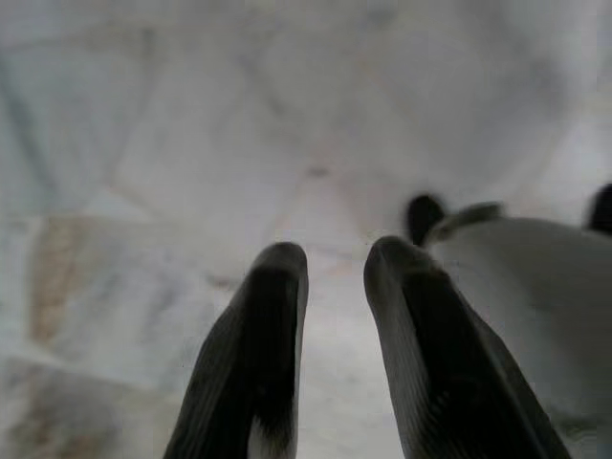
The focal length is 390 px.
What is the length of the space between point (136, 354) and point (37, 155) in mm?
486

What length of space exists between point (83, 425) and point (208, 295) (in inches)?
18.32

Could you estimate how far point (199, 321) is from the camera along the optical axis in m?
0.806

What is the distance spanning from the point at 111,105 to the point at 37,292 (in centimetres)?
45.2

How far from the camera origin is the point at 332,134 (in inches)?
25.87

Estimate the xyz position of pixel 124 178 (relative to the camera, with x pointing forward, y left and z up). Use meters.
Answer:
(0.818, 0.383, 0.107)

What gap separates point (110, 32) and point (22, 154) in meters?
0.332

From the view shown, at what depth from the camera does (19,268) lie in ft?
2.885

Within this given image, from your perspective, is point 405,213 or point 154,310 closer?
point 405,213

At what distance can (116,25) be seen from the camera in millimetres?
806

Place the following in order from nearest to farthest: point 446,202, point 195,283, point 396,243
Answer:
point 396,243 < point 446,202 < point 195,283

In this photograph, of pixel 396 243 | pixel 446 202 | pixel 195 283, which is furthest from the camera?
pixel 195 283

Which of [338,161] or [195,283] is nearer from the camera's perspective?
[338,161]

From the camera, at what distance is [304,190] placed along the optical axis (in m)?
0.687

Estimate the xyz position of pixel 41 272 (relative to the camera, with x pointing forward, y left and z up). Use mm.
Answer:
(869, 593, -96)

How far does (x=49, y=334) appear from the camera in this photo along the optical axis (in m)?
0.885

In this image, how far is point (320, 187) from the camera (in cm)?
67.3

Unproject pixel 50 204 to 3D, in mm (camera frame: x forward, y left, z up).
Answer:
(852, 563, 55)

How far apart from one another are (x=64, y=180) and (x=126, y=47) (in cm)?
31.3

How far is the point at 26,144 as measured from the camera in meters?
0.852

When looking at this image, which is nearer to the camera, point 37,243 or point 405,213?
point 405,213

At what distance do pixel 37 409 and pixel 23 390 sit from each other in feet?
0.185

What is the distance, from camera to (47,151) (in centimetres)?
84.4
